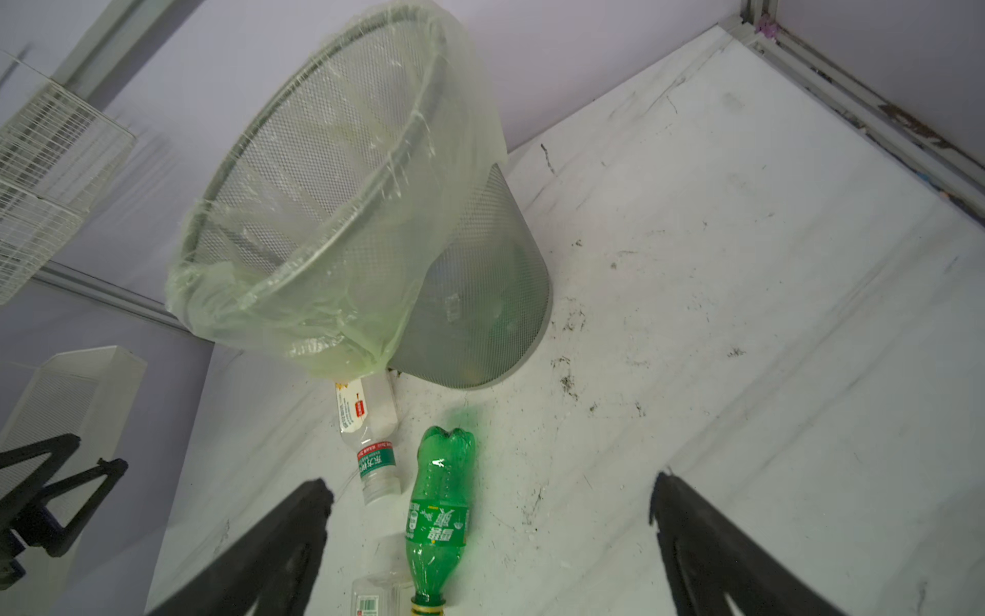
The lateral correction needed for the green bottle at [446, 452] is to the left.
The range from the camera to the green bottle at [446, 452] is 355 mm.
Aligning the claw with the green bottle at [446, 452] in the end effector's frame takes 44 mm left and 201 mm down.
